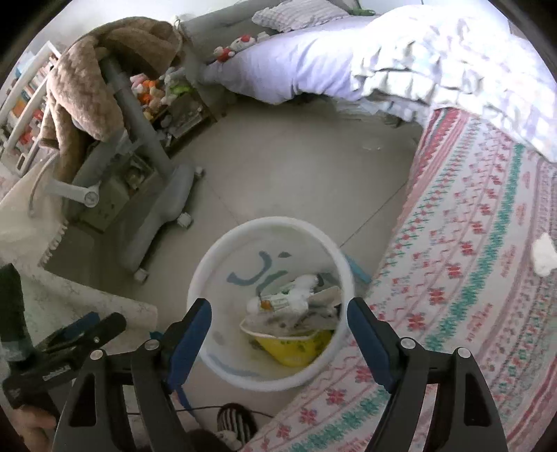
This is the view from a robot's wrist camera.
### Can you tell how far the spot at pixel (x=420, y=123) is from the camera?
It's roughly 0.341 m from the lens.

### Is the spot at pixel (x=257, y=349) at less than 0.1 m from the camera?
nope

